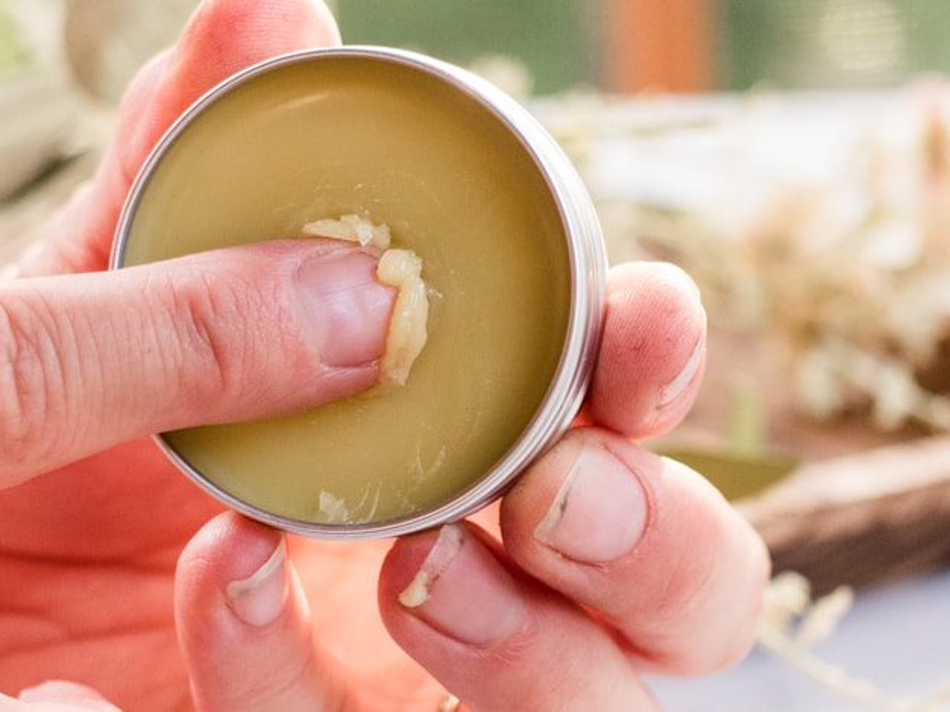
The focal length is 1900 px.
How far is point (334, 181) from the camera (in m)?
0.205
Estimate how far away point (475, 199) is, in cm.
20.3
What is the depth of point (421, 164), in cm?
20.4
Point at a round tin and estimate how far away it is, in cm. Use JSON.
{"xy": [434, 211], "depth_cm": 20.3}
